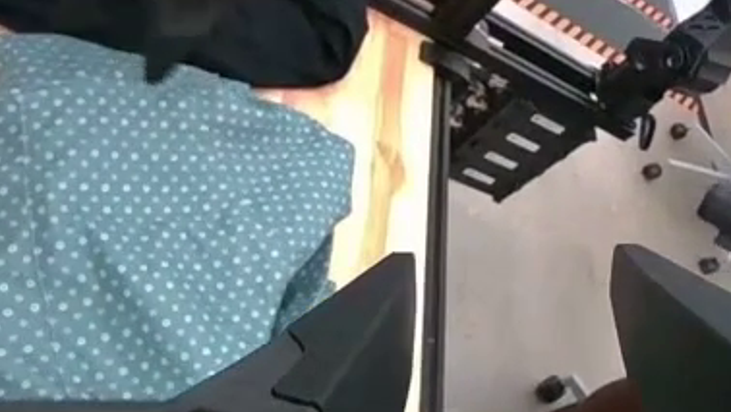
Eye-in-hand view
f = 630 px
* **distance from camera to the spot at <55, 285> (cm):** 33.2
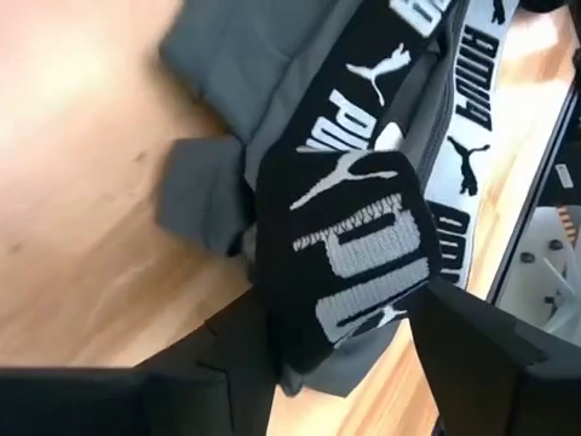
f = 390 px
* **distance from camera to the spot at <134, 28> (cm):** 15.4
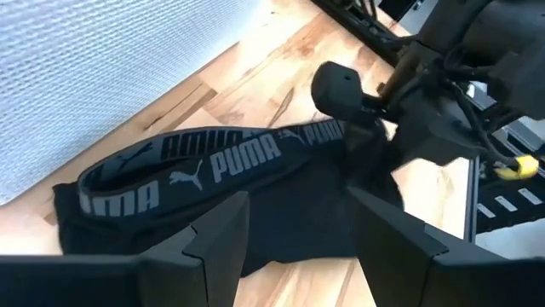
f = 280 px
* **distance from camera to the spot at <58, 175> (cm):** 21.8
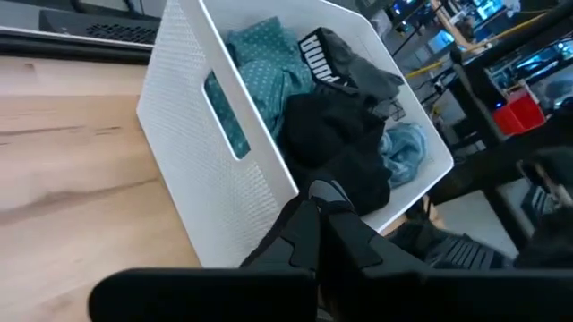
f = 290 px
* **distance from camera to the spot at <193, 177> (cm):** 31.9
